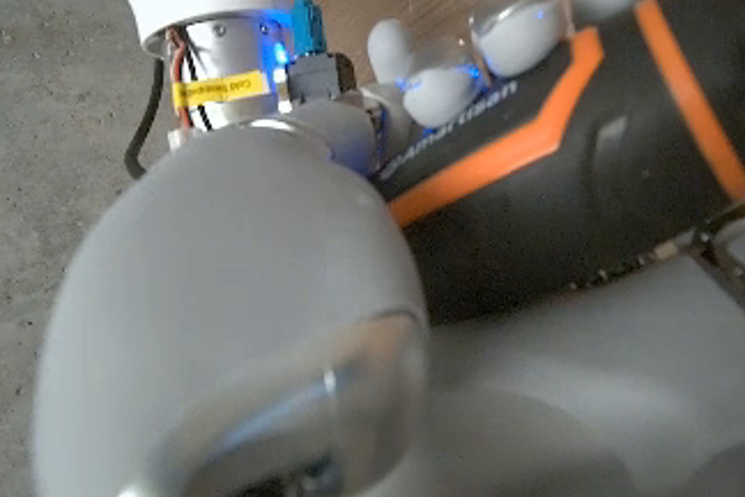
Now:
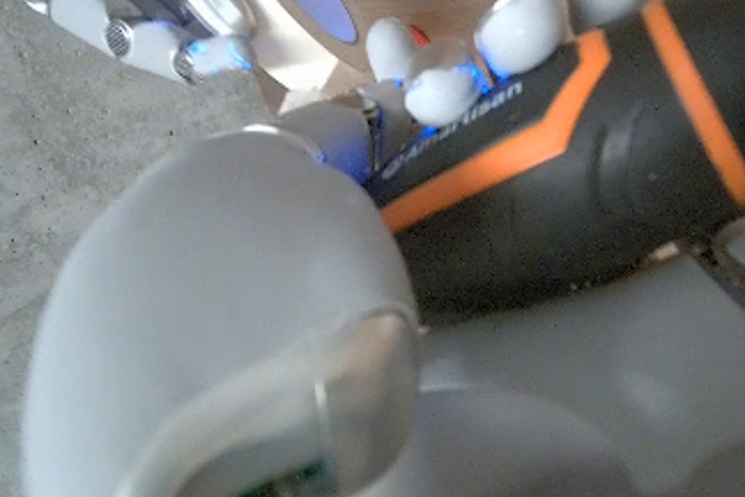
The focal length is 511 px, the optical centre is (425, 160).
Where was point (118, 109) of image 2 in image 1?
hidden
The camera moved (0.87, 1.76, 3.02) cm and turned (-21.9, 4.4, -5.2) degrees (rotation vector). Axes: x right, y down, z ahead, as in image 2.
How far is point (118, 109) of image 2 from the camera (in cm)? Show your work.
Match in image 1: hidden, so can't triangulate
Depth by eye ≈ 73.7 cm
